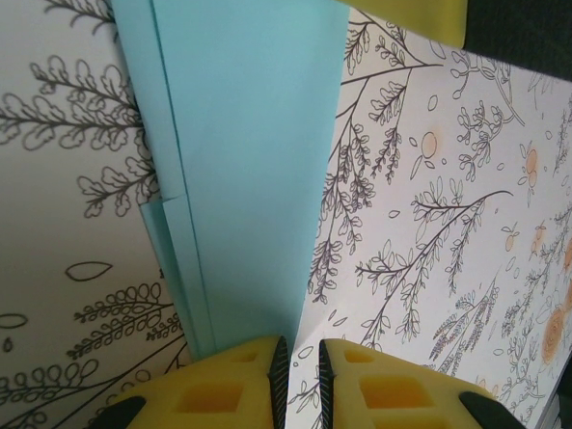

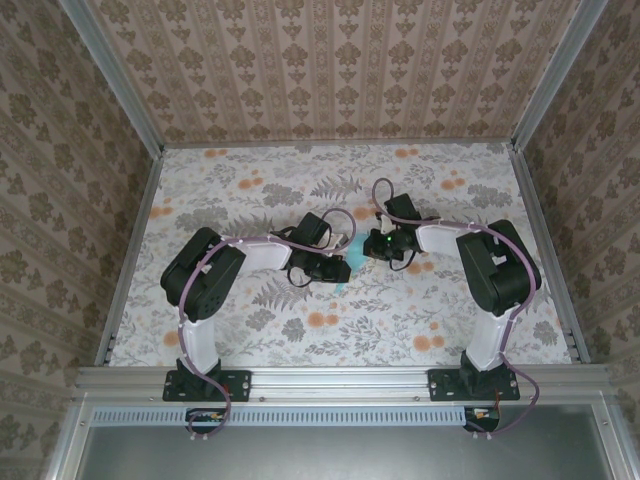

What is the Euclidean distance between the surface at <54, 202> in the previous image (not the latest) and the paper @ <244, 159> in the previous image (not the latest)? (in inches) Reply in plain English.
approx 1.4 inches
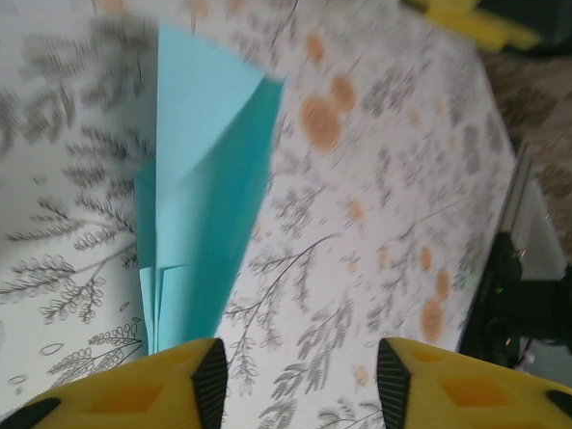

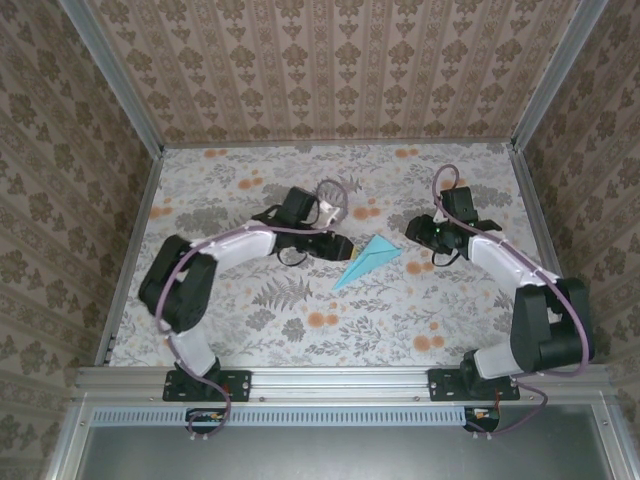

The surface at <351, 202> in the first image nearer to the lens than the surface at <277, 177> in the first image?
no
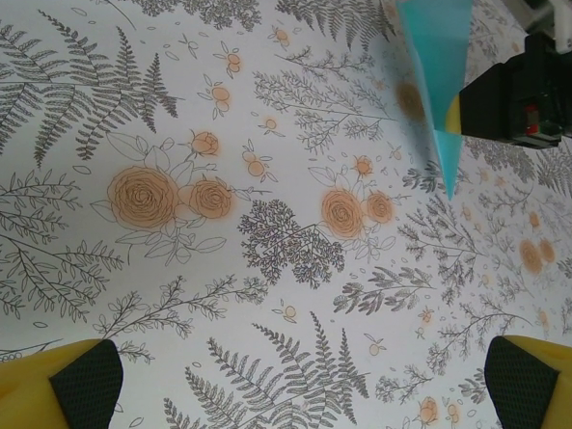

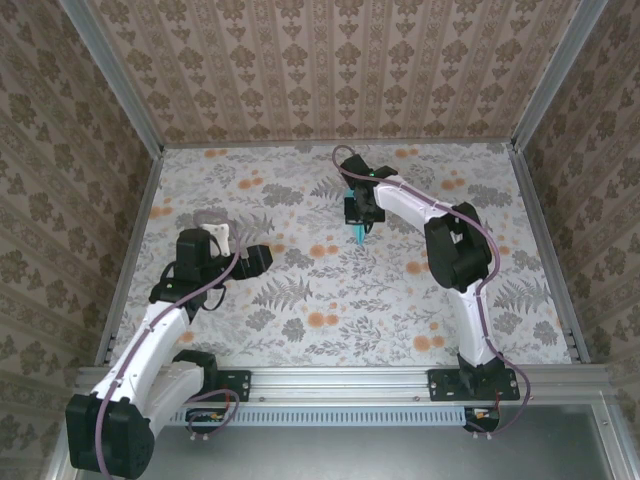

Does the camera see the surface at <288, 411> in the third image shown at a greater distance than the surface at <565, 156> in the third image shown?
no
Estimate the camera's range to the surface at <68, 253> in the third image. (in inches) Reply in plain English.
About 5.9 inches from the camera.
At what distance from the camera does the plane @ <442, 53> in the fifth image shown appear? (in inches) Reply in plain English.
Its depth is about 13.1 inches.
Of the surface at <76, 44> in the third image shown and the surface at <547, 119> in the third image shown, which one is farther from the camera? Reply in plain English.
My answer is the surface at <547, 119> in the third image shown.
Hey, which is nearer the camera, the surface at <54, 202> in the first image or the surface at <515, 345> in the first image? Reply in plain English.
Should be the surface at <54, 202> in the first image.
